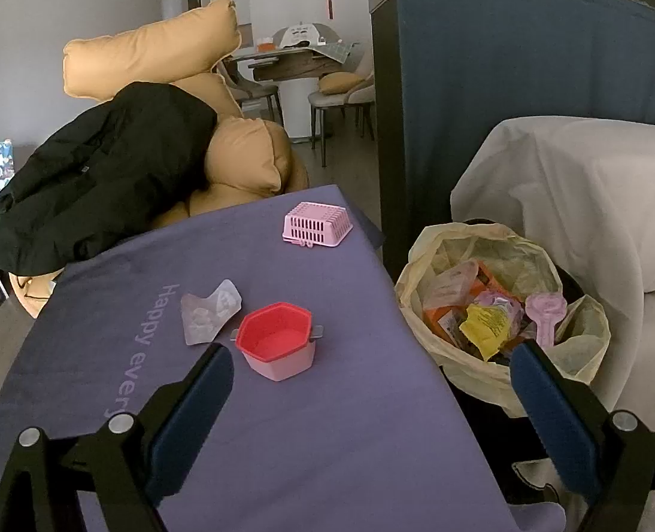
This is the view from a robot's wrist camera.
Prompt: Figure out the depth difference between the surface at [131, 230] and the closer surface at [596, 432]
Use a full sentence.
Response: The depth of the surface at [131, 230] minus the depth of the surface at [596, 432] comes out to 560 millimetres.

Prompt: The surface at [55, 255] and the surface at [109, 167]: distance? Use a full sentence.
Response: Between the surface at [55, 255] and the surface at [109, 167], the distance is 257 millimetres.

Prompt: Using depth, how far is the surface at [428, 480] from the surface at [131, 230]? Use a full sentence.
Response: The distance from the surface at [428, 480] to the surface at [131, 230] is 631 millimetres.

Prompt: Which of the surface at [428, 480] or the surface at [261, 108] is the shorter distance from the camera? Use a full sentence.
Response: Out of the surface at [428, 480] and the surface at [261, 108], closest to the camera is the surface at [428, 480].

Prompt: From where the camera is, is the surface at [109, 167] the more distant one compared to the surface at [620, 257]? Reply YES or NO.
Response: YES

